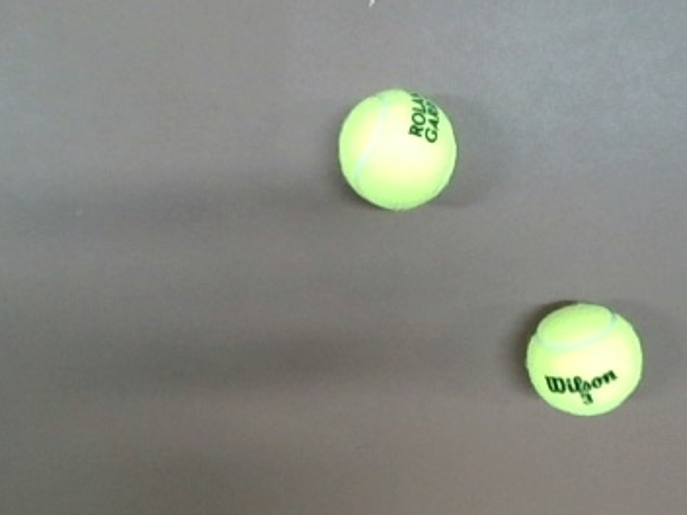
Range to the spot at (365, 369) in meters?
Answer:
0.498
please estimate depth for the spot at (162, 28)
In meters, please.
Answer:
0.479
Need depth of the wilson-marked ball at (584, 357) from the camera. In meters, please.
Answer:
0.417
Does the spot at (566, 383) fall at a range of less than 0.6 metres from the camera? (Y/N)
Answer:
Y.
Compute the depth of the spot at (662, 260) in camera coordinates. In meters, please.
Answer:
0.458
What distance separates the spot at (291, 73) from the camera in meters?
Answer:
0.473
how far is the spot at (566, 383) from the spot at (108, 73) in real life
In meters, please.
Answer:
0.336
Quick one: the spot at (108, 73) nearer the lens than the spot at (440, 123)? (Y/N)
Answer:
N.
